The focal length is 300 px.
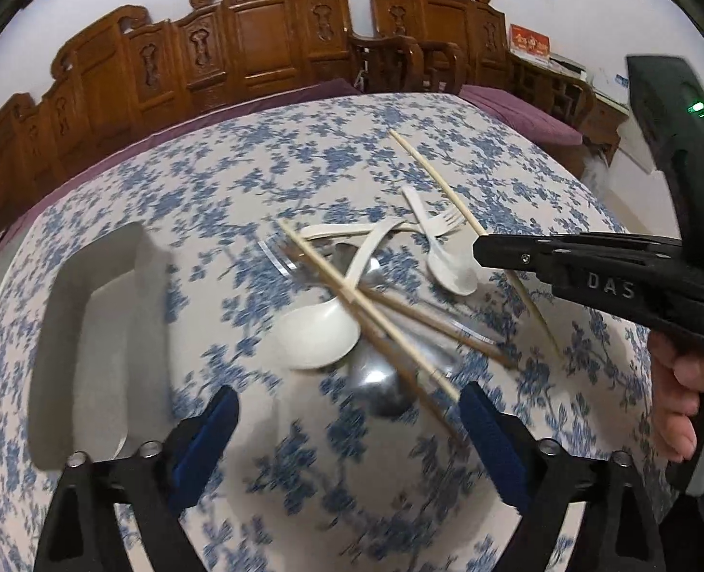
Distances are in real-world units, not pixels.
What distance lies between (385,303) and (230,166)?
29.9 cm

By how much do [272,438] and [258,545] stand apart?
0.070 meters

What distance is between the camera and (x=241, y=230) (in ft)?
0.883

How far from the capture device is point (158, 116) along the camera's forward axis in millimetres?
857

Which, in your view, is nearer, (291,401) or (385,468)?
(385,468)

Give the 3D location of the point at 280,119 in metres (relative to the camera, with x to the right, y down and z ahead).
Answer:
(-0.126, -0.300, 0.462)

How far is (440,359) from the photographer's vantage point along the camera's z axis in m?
0.186

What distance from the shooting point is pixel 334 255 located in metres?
0.244

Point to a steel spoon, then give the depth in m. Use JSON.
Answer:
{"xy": [379, 383], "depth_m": 0.177}

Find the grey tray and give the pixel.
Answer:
(90,335)

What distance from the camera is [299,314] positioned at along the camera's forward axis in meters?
0.210

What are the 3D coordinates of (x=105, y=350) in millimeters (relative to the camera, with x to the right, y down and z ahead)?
(-217, 52, 189)

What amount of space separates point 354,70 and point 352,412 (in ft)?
4.059

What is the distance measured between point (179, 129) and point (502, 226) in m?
1.084

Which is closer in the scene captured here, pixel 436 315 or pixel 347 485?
pixel 347 485

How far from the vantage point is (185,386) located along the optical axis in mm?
176

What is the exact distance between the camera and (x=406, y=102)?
513 millimetres

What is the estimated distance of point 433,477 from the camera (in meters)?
0.139

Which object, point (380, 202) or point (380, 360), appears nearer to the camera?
point (380, 360)
